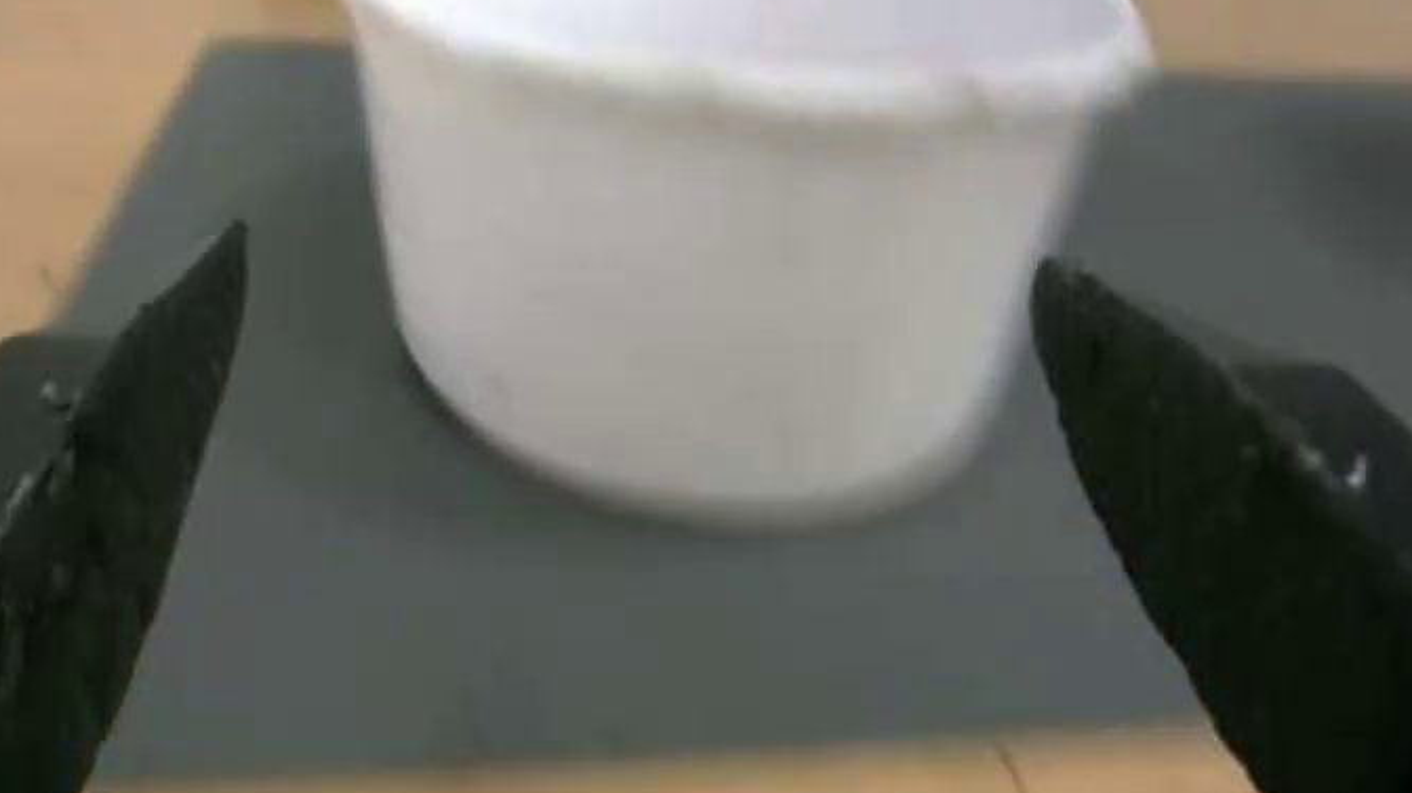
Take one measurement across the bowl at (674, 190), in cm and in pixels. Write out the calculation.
Physical size ≈ 17.1 cm
Edges: (372, 144), (1041, 246)
Size in the image = √((1041 − 372)² + (246 − 144)²) = 677 px
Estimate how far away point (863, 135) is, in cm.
22.0
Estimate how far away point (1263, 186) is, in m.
0.455
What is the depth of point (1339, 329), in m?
0.353
